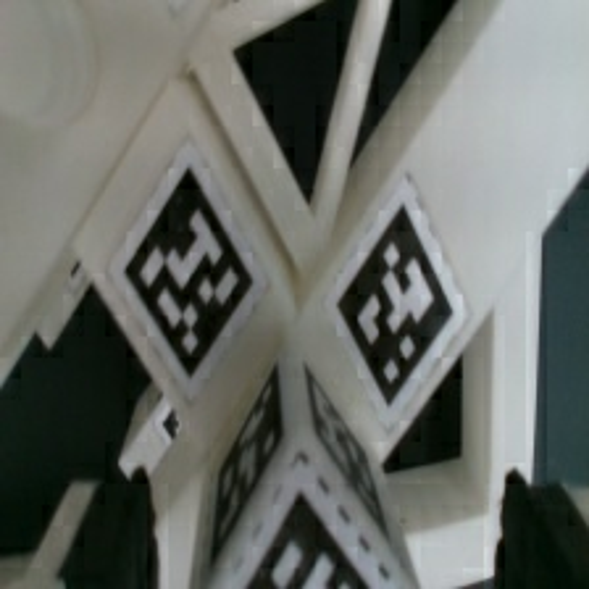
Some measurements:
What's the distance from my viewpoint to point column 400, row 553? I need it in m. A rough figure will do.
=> 0.07 m
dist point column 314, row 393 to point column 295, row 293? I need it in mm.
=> 19 mm
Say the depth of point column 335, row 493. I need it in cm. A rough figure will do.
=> 7 cm
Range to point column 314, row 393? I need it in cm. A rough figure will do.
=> 8 cm
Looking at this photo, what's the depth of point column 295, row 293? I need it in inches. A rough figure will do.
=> 4 in
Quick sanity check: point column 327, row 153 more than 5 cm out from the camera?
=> Yes
